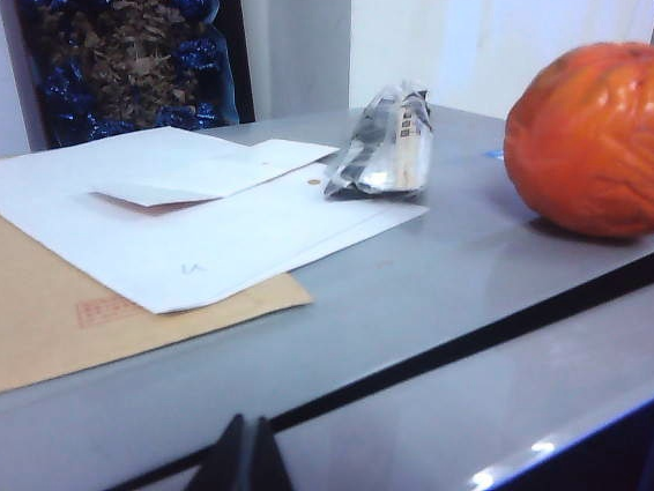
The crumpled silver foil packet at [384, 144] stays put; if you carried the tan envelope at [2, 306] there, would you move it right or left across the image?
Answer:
Right
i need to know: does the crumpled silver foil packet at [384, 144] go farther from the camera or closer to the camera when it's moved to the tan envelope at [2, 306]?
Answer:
Closer
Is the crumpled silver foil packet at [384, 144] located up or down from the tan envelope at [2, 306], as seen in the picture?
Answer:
Up
